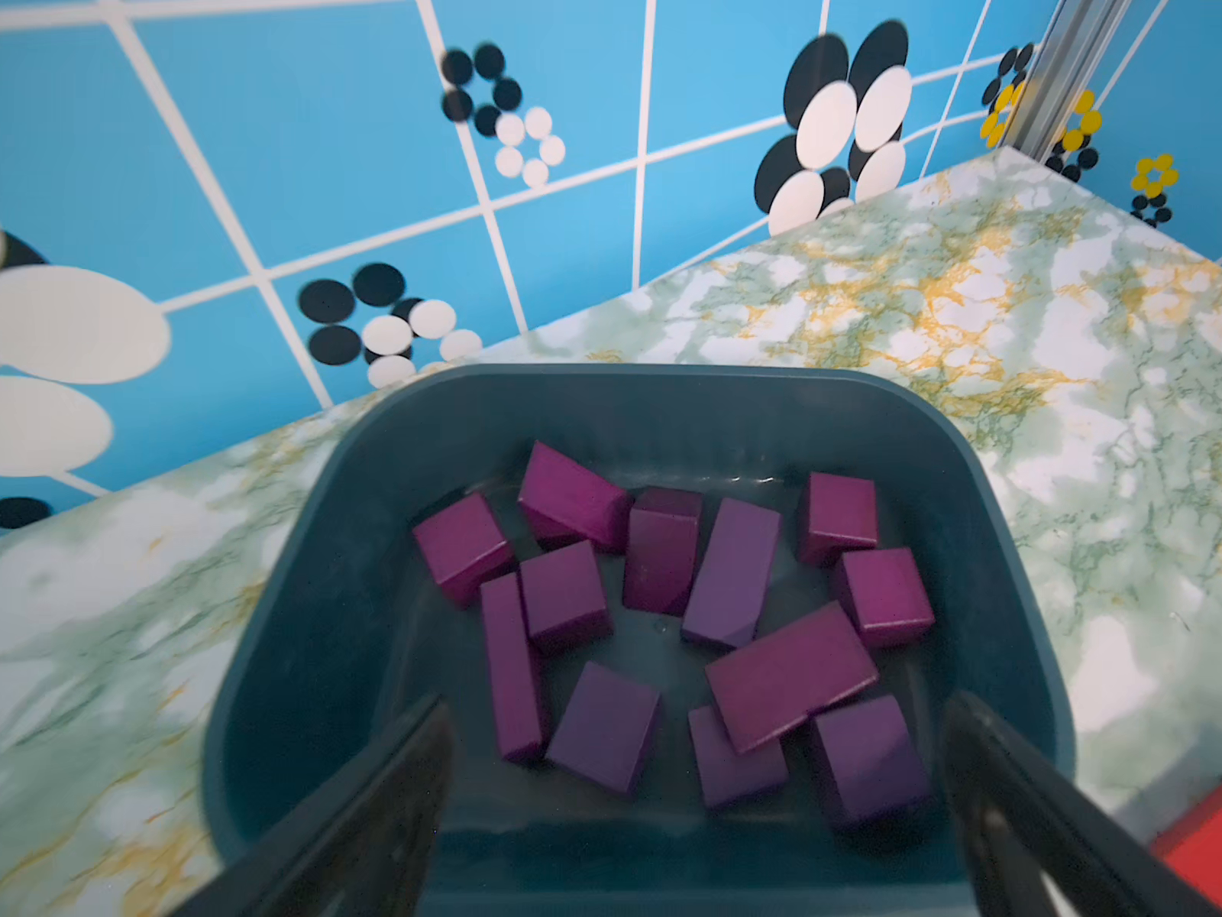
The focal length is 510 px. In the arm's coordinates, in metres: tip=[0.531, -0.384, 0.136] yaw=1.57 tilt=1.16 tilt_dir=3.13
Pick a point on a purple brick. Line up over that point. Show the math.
Purple brick: pixel (609, 724)
Spot straight below the gripper: (676, 798)
Offset right in the picture ≈ -0.024 m
Offset up in the picture ≈ 0.016 m
Picture right, in the arm's axes = (cos(yaw), sin(yaw)) = (cos(1.57), sin(1.57)) = (0.001, 1.000)
Picture up, in the arm's axes = (-sin(yaw), cos(yaw)) = (-1.000, 0.001)
Move = offset right × picture right + offset up × picture up = -0.024 × (0.001, 1.000) + 0.016 × (-1.000, 0.001) = (-0.016, -0.024) m
Goal = tip + move = (0.531, -0.384) + (-0.016, -0.024) = (0.515, -0.408) m
Distance to move = √((-0.016)² + (-0.024)²) = 0.029 m
Lined up already (within 0.02 m)? 0.029 ≥ 0.02, so no
